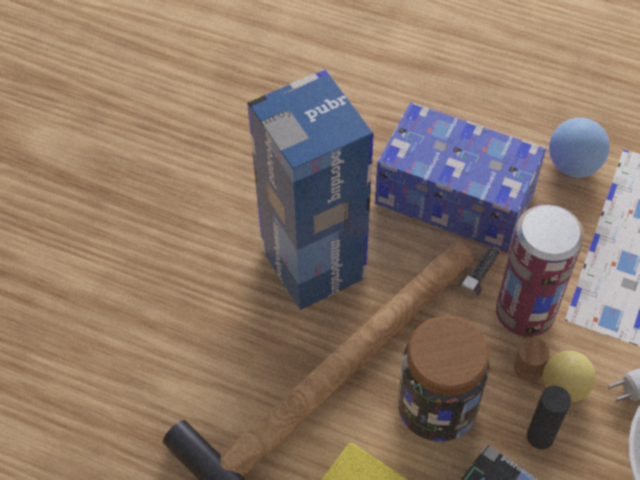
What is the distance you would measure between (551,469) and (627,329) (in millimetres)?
154

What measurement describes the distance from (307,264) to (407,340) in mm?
118

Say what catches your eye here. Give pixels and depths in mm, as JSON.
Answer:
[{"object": "box", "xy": [312, 186], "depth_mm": 795}, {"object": "jar", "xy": [443, 378], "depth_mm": 788}]

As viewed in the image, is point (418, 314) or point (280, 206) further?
point (418, 314)

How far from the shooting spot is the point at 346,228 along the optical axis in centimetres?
86.9

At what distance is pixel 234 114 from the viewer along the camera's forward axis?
3.499 feet

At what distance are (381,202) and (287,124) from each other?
230 mm

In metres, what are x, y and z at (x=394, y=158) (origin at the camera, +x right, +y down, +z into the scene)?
(0.068, -0.074, 0.950)

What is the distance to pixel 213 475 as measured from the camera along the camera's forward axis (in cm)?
82.8

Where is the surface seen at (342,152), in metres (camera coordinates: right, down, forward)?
(0.017, -0.065, 0.780)

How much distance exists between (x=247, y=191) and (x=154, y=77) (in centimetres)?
18.1

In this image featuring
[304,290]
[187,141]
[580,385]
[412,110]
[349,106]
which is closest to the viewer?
[349,106]

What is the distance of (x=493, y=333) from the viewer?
92.5cm

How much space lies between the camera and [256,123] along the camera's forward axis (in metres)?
0.801

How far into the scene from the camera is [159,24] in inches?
44.80

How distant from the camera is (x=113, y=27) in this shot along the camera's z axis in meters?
1.136

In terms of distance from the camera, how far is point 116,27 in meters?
1.136
